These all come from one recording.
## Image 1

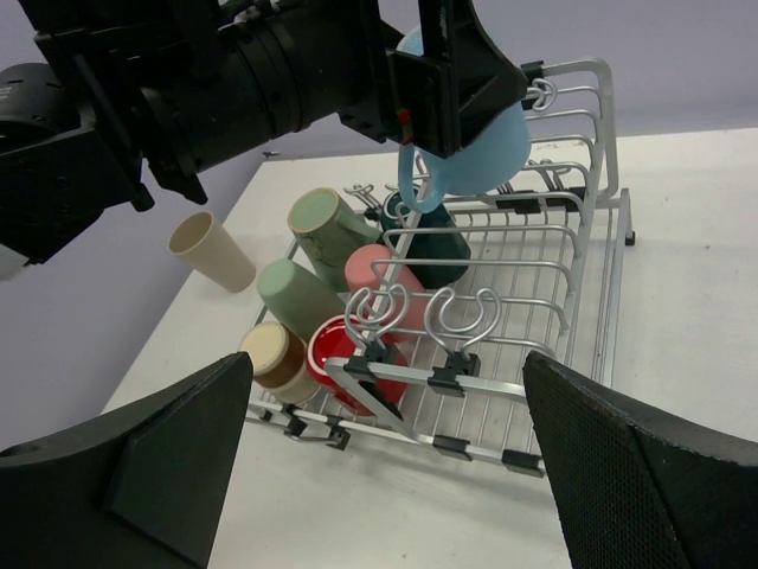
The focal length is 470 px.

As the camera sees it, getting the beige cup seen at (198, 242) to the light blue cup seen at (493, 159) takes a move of 35.2 cm right, 1.8 cm up and 36.7 cm back.
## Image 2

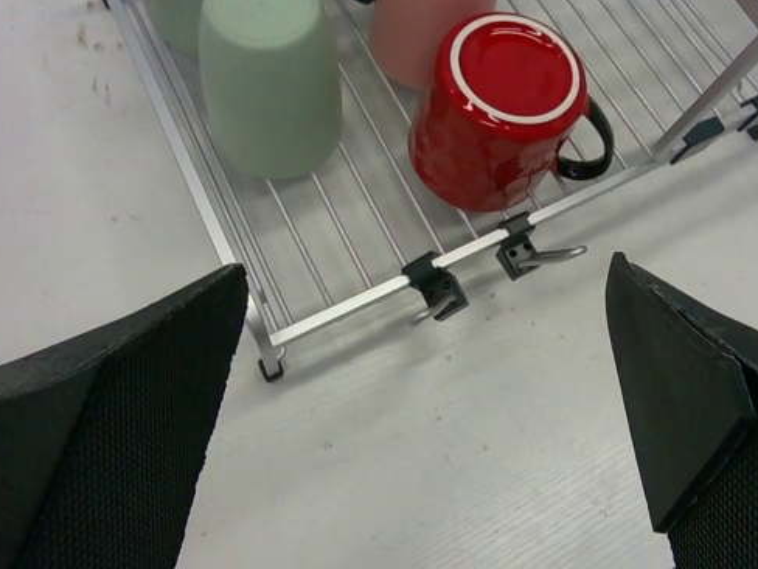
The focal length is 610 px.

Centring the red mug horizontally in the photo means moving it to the left.
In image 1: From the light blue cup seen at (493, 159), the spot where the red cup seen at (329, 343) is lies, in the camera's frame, 13.1 cm left, 14.3 cm down and 15.5 cm forward.
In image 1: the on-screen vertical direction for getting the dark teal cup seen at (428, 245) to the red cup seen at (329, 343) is down
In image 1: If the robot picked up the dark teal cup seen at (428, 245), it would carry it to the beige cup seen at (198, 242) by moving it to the left in the frame.
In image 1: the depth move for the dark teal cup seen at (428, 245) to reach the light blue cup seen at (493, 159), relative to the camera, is closer
